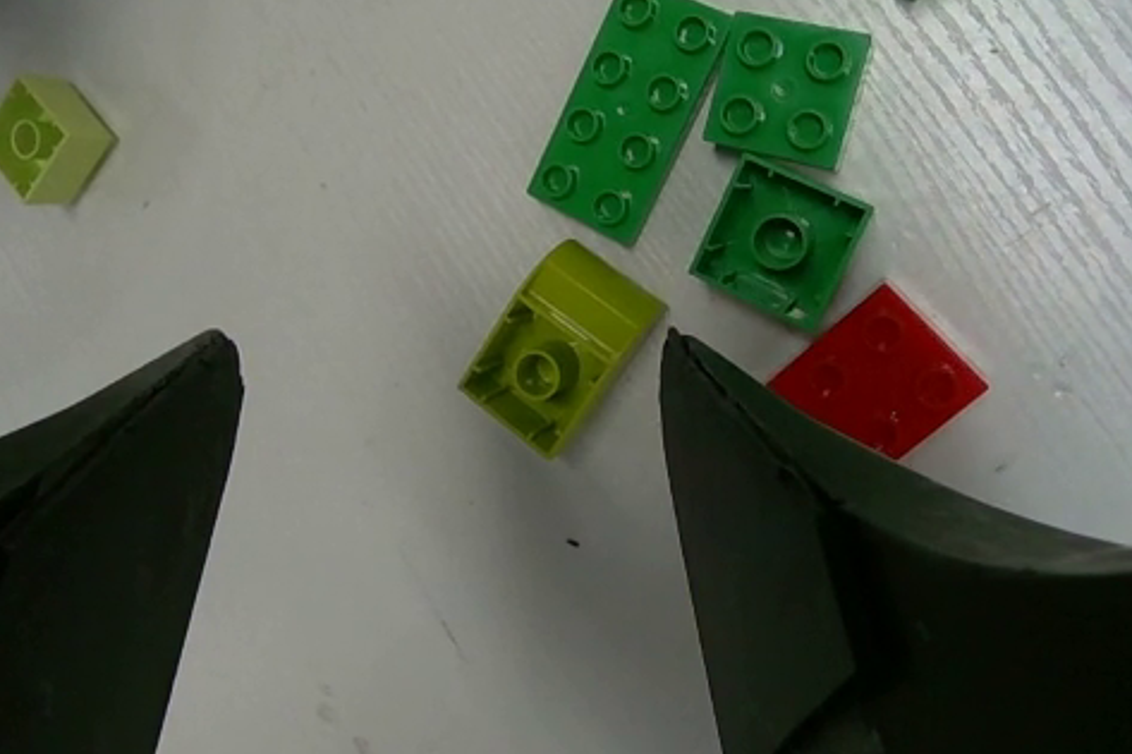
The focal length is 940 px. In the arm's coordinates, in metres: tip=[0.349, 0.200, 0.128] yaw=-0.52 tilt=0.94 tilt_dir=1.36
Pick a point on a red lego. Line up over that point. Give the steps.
Red lego: at (879, 379)
Going straight down, the gripper lands at: (610, 315)
Error right in the picture ≈ 0.063 m
Error up in the picture ≈ -0.012 m
Picture right, in the arm's axes = (cos(yaw), sin(yaw)) = (cos(-0.52), sin(-0.52)) = (0.868, -0.497)
Picture up, in the arm's axes = (-sin(yaw), cos(yaw)) = (0.497, 0.868)
Move = error right · picture right + error up · picture up = 0.063 · (0.868, -0.497) + (-0.012) · (0.497, 0.868) = (0.049, -0.042) m
Goal = tip + move = (0.349, 0.200) + (0.049, -0.042) = (0.398, 0.158) m
Distance to move = √(0.049² + (-0.042)²) = 0.065 m
Already lined up (within 0.02 m)? 0.065 ≥ 0.02, so no
